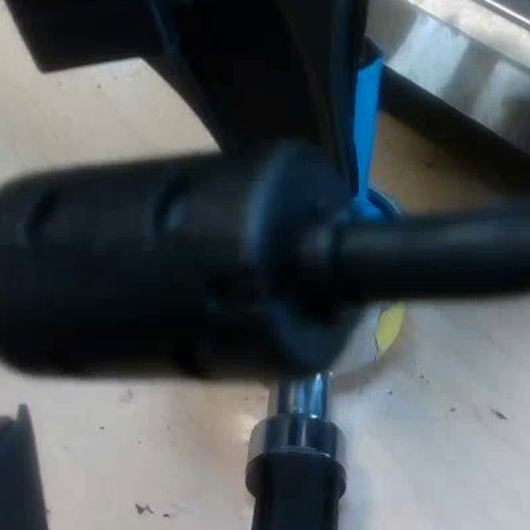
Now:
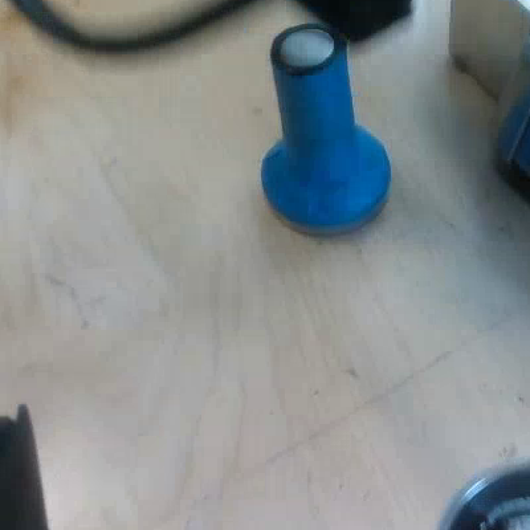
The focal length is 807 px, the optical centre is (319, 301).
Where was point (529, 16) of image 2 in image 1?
out of view
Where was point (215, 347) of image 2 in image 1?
out of view
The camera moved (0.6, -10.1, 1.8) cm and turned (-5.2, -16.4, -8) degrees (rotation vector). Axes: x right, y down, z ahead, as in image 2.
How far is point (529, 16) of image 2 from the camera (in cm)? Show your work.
Same point in image 1: out of view, so can't triangulate
Depth by eye: about 29.7 cm
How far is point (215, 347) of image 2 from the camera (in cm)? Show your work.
Same point in image 1: out of view, so can't triangulate
Depth by eye: about 29.0 cm
